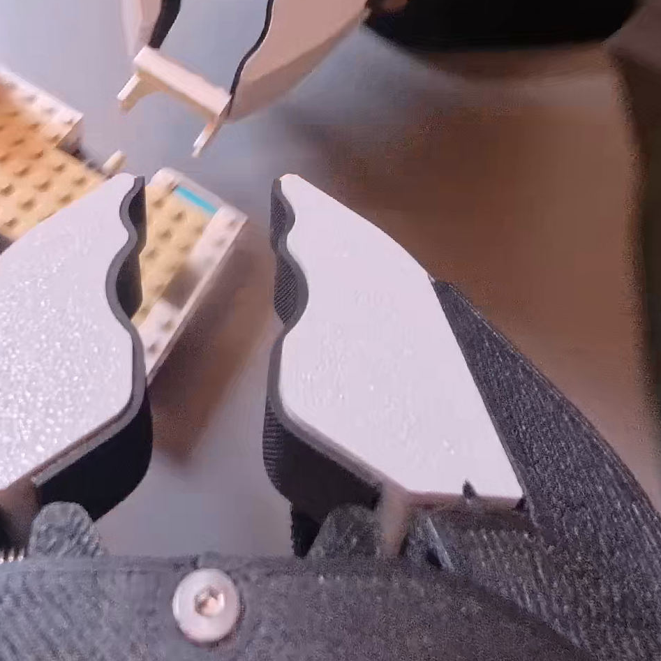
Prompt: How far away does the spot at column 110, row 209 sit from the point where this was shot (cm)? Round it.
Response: Estimated at 10 centimetres.

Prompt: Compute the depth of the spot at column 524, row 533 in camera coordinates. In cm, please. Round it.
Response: It's about 7 centimetres away.

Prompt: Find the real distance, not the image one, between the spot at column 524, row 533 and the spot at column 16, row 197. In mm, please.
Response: Looks like 153 millimetres.

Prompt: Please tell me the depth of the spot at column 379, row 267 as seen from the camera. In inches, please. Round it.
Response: 4 inches, roughly.

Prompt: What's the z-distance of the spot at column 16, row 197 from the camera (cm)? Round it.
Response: 15 centimetres from the camera.

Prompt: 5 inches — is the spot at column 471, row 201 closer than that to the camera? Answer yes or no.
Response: no

